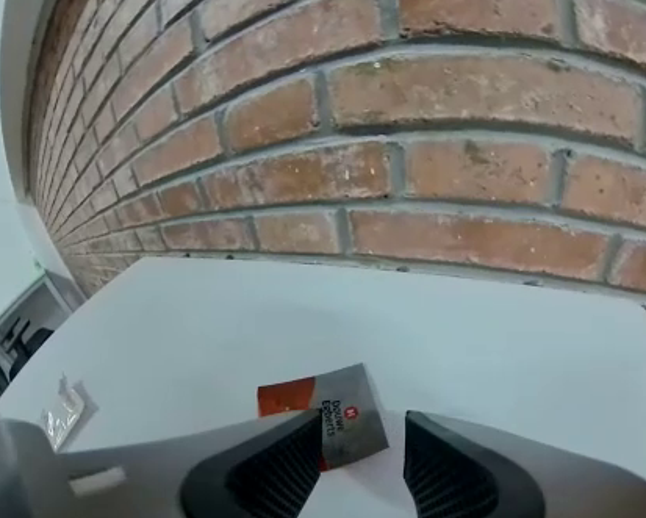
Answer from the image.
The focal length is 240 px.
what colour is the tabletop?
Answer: The tabletop is white.
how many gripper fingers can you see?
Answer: Two gripper fingers are visible.
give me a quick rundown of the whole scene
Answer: A gripper is over a white table set against a reddish brick wall. A grey and orange packet with printed text lies by the fingertips, and a small clear, shiny wrapper is off to the left. Part of a dark object, possibly a chair, shows at the far left edge.
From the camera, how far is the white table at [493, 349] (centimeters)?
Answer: 11.9 centimeters
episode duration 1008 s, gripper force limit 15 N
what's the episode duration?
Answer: The episode duration is 1008 s.
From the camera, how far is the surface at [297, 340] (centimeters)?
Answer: 17.1 centimeters
